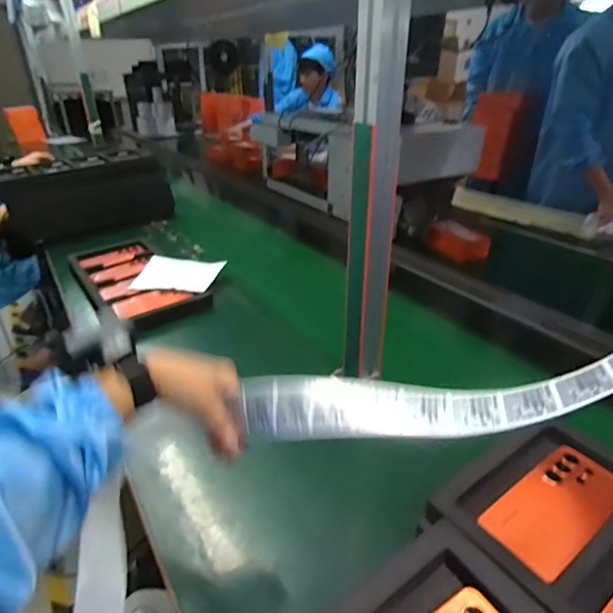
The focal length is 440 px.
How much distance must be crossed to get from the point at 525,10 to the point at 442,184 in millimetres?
861

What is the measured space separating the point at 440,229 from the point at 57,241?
1264 mm

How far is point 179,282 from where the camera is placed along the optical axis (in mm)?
1109

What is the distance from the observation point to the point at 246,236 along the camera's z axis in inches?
73.73

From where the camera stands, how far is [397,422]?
1.118 feet

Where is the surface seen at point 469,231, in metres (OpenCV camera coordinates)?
(0.480, -0.219, 1.285)

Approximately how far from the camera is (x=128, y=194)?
1541 mm

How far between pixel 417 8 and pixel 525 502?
152.0cm

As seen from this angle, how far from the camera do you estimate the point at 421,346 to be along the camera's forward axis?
188.6 centimetres

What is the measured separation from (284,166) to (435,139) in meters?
0.70

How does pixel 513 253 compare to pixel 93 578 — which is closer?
pixel 93 578

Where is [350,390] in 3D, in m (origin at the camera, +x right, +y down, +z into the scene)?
(0.037, 0.071, 0.366)

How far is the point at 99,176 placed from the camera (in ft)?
5.03

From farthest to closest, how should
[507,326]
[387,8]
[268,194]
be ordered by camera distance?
[268,194] → [507,326] → [387,8]

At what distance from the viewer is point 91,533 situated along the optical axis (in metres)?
0.42

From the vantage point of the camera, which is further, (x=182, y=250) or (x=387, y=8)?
(x=182, y=250)

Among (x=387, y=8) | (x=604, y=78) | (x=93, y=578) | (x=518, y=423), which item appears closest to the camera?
(x=518, y=423)

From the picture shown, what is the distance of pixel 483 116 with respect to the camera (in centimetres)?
173.2

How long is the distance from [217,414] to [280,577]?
24.1 cm

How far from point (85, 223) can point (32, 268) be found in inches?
14.99

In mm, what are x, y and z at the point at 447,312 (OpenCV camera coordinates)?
(587, 25, 1825)

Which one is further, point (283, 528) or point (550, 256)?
point (550, 256)

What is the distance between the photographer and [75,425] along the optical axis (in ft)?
1.09
